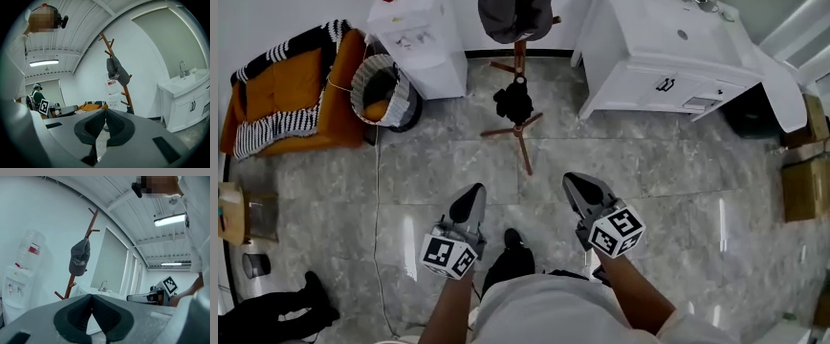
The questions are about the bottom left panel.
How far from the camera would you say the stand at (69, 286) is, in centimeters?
39.3 centimeters

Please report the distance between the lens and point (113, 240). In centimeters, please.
218.4 centimeters

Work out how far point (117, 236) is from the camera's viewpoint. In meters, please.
2.342 meters

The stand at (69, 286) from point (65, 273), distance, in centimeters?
67.6 centimeters

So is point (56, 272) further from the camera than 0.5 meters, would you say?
Yes

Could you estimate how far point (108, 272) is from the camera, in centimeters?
189.9 centimeters

